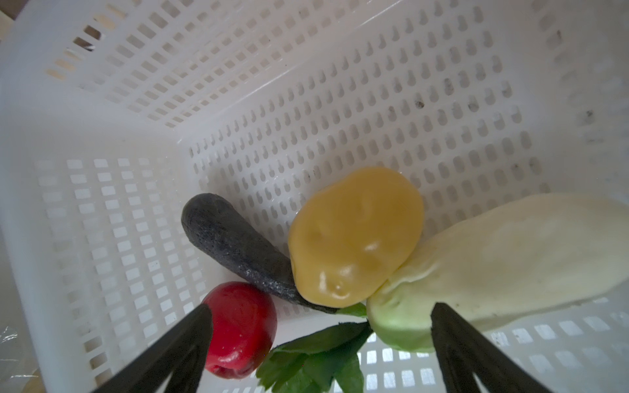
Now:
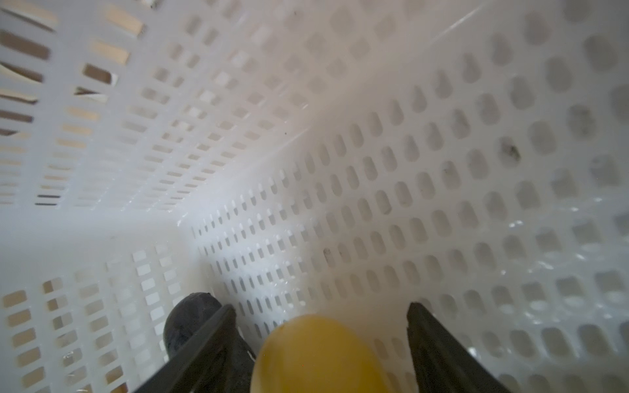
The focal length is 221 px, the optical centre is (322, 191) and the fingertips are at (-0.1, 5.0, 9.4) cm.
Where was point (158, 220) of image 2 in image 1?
[162, 136]
